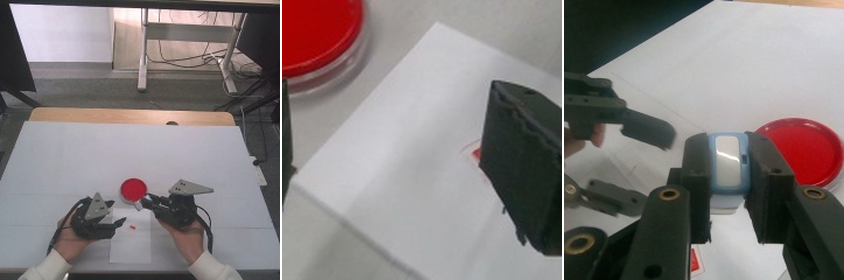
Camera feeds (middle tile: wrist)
what is the distance from camera to the surface at (322, 34) minus the distance to the surface at (391, 273)
No need to be exact.

about 39 mm

what is the distance from camera to the surface at (441, 88) minus the distance to the surface at (330, 268)
No need to be exact.

about 45 mm

I want to know how far the surface at (330, 268) is from the surface at (322, 34). No need to be exact.

about 100 mm

Kindly provide the distance between the surface at (393, 88) and the surface at (430, 141). No need to be exact.

about 31 mm

Find the depth of the surface at (295, 27). No need to be exact.

about 170 mm

Based on this photo, what's the distance between the surface at (441, 88) and the surface at (295, 27)? No need to be exact.

about 71 mm

